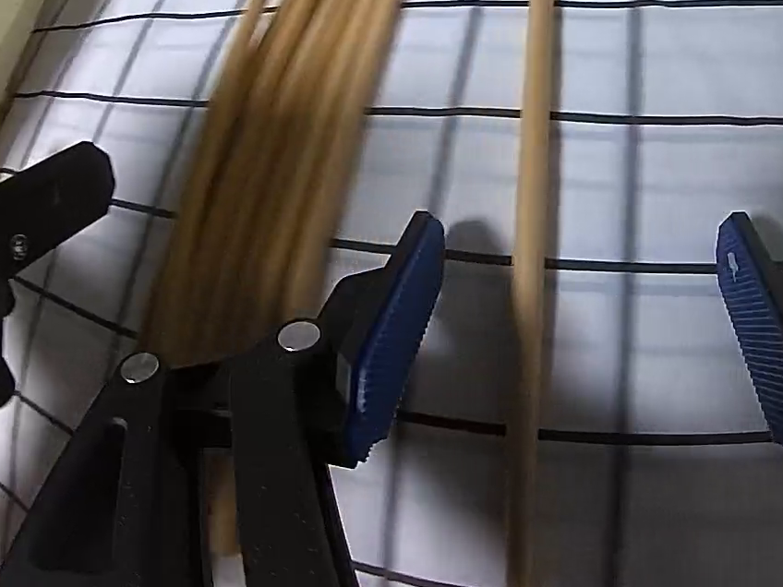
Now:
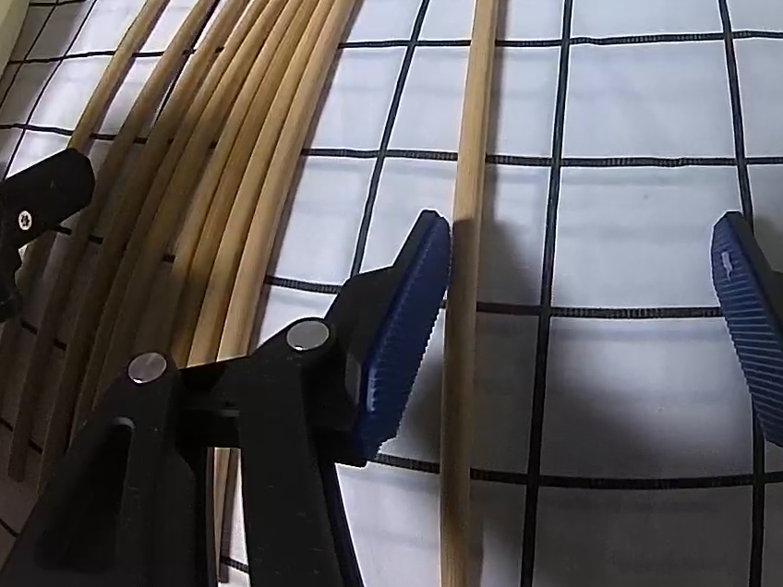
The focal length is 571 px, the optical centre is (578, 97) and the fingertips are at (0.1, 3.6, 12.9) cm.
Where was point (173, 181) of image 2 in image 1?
[234, 142]
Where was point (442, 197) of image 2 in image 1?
[508, 156]
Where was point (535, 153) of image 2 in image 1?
[604, 111]
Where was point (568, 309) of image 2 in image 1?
[647, 264]
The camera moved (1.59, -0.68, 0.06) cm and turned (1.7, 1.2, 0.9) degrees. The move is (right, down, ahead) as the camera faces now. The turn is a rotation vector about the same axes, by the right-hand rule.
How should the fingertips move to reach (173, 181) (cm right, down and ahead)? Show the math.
In image 1: (234, 142)
Lens distortion: too large to triangulate
Estimated depth ≈ 14.1 cm
Right of the camera ≈ -12.4 cm
Down from the camera ≈ 2.6 cm
From the fingertips = (right, down, depth) − fingertips = (-12.4, 2.6, 14.1) − (0.1, 3.6, 12.9) = (-12.5, -1.0, 1.2) cm
Between the fingers? no
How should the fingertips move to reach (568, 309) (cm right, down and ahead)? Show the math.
In image 1: (647, 264)
Lens distortion: small
Without the rotation = (647, 264) rotated by (-1.7, -1.2, -0.9) degrees = (638, 281)
Disparity in x = 638 − 568 = 70 px
Pixels from centre = 638 − 578 = 60 px
Depth = (focal length × move right − pixels from centre × move ahead) / disparity = (571 × 1.59 − 60 × 0.06) / 70 = (907.89 − 3.6) / 70 = 904.29 / 70 = 12.9 cm
Right of the camera ≈ -0.2 cm
Down from the camera ≈ 5.1 cm
From the fingertips = (right, down, depth) − fingertips = (-0.2, 5.1, 12.9) − (0.1, 3.6, 12.9) = (-0.3, 1.5, 0.0) cm
Between the fingers? maybe
